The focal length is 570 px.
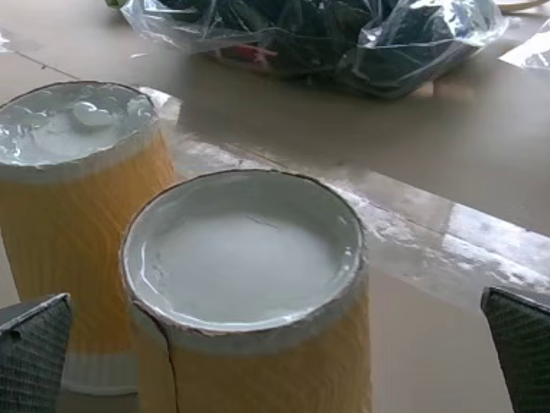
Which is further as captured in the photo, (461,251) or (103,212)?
(461,251)

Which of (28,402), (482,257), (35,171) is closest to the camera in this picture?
(28,402)

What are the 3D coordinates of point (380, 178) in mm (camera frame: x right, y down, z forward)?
(49, -13, 276)

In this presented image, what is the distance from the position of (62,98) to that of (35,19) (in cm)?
36.0

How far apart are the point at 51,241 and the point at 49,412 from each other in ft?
0.279

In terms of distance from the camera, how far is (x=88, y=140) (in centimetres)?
15.9

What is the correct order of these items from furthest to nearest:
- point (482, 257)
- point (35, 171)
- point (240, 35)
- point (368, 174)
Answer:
point (240, 35) → point (368, 174) → point (482, 257) → point (35, 171)

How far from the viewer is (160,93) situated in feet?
1.175

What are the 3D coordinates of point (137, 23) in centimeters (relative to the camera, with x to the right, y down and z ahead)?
(-8.5, -11.3, 35.5)

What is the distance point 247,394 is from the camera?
0.369 feet

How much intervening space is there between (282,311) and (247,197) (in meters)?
0.035

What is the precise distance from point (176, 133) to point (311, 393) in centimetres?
22.3

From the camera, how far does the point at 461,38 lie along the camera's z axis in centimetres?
31.3

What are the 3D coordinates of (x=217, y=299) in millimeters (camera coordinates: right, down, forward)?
(-12, 19, 113)

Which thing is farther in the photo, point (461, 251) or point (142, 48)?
point (142, 48)

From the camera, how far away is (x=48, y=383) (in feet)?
0.280

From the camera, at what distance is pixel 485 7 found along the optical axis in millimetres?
326

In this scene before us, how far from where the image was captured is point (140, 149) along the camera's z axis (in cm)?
16.4

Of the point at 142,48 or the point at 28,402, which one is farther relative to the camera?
the point at 142,48

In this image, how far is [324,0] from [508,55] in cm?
10.2

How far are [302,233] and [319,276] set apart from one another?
0.55 inches

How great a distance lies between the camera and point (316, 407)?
121mm

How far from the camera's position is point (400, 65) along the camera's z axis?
1.065ft
